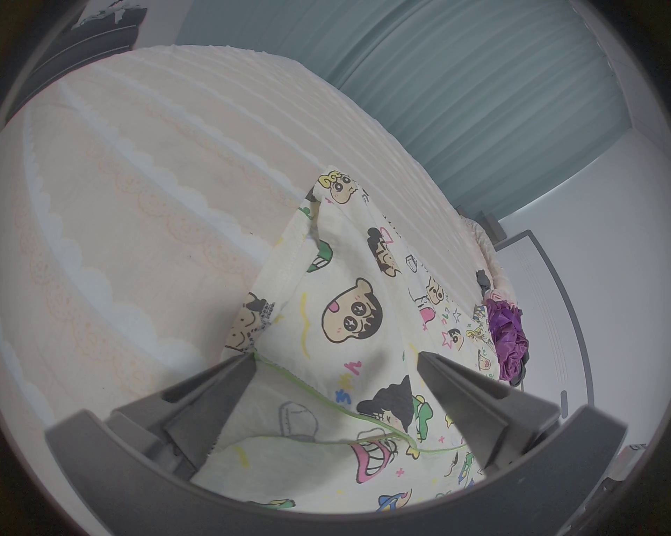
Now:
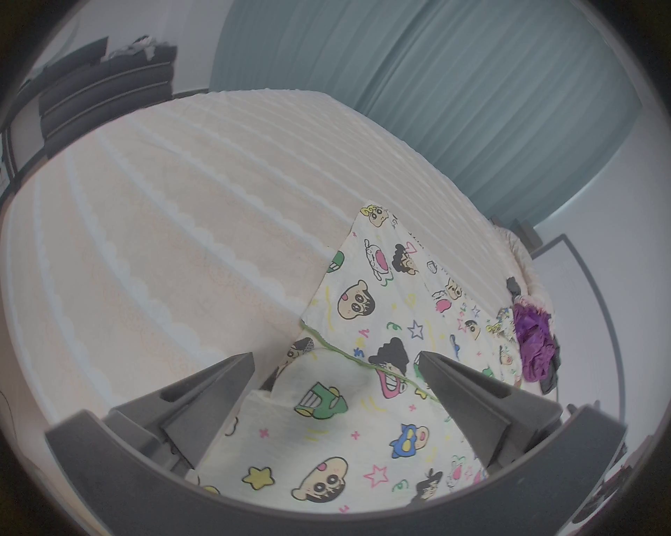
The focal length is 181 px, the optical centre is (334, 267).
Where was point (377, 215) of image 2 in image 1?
[344, 185]
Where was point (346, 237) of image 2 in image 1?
[292, 216]
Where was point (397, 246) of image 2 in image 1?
[371, 231]
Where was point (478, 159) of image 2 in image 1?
[451, 148]
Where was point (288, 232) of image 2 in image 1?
[180, 208]
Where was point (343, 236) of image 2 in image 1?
[286, 214]
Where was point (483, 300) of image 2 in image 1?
[461, 299]
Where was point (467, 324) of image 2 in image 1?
[450, 334]
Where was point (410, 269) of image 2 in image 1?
[389, 267]
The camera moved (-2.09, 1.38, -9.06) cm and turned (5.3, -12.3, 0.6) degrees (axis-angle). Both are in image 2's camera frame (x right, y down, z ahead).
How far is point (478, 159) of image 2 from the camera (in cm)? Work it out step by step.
In image 1: (451, 148)
Lens distortion: too large to triangulate
Estimated depth ≈ 96.9 cm
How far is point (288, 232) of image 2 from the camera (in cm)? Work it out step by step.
In image 1: (180, 208)
Lens distortion: too large to triangulate
Estimated depth ≈ 19.8 cm
